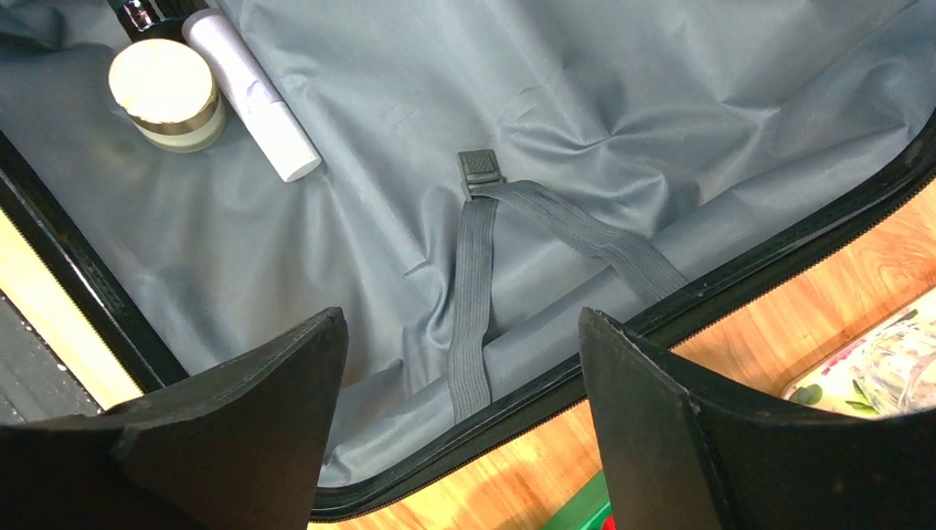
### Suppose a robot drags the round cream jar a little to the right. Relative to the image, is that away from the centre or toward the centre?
Toward the centre.

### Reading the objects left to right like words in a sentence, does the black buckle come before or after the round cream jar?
After.

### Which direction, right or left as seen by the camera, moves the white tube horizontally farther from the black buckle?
Left.

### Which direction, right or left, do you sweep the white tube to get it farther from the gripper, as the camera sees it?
Left.

